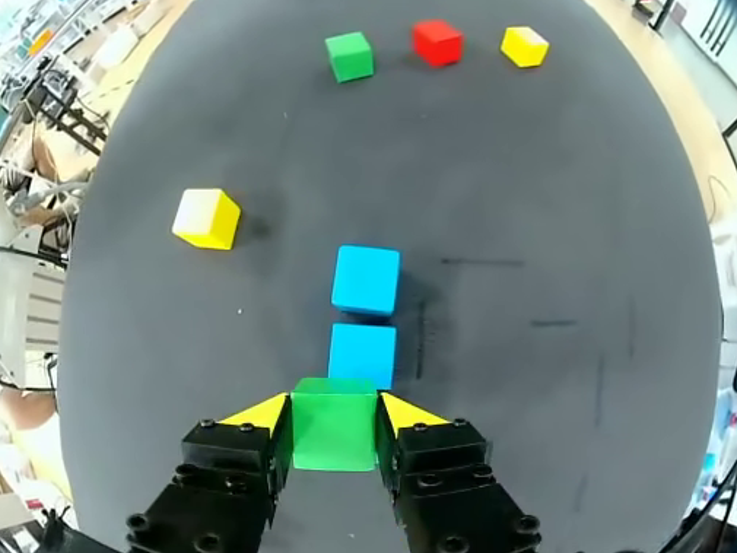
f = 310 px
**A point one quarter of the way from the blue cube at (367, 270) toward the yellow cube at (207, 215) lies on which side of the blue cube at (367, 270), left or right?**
left

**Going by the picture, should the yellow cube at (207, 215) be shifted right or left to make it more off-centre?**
left

